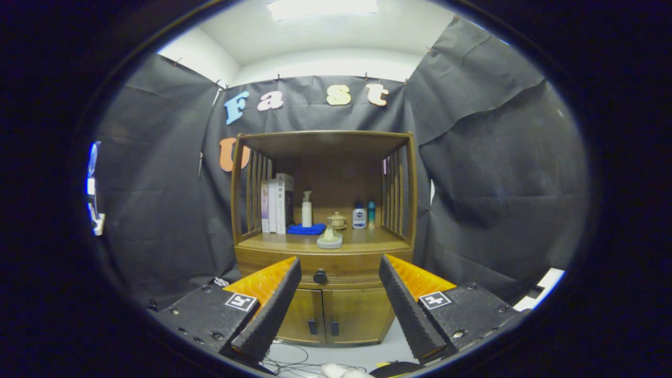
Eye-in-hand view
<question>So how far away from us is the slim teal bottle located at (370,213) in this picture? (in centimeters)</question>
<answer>78.1 cm</answer>
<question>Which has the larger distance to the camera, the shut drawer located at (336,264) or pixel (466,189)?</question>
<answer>Pixel (466,189)</answer>
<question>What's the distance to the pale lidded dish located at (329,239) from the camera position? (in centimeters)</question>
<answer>48.1 cm</answer>
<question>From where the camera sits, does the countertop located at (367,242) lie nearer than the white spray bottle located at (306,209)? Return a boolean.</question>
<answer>True</answer>
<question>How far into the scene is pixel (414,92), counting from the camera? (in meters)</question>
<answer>1.049 m</answer>
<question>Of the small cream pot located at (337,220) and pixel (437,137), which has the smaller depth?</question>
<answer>The small cream pot located at (337,220)</answer>
